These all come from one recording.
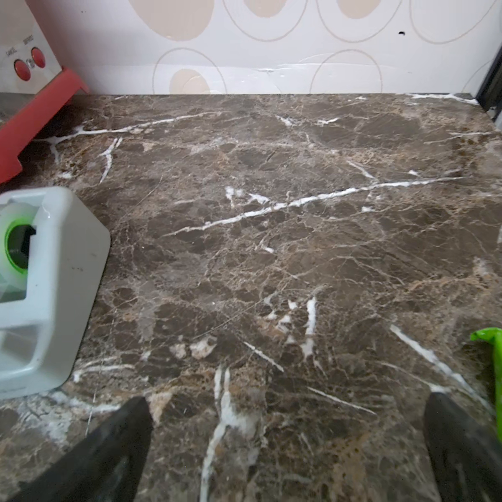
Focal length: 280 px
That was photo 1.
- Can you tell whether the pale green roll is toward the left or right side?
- left
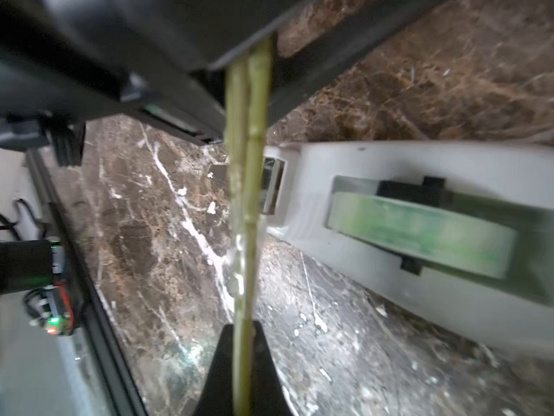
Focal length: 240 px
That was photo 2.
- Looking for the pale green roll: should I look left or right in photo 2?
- right
